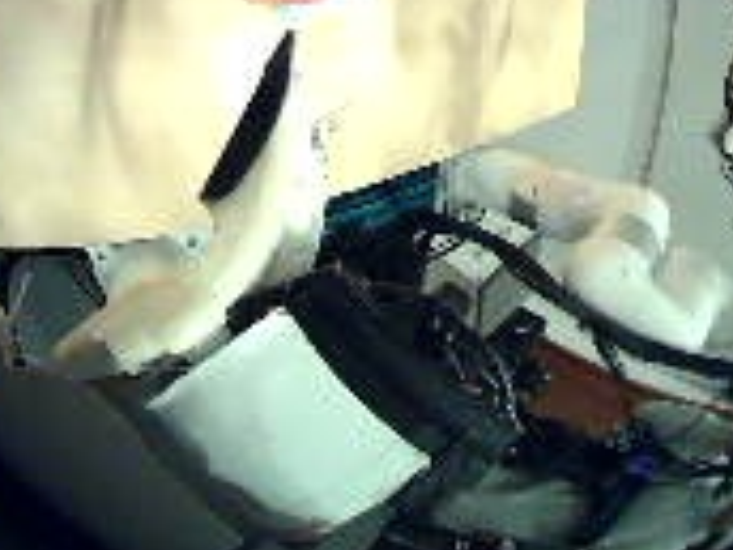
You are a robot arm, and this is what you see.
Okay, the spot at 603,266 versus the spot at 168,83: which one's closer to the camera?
the spot at 168,83

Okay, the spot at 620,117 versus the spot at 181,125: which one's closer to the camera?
the spot at 181,125

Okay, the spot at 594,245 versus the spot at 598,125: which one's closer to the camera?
the spot at 594,245

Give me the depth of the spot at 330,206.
16.7 inches

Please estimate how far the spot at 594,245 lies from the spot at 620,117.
36.1 inches

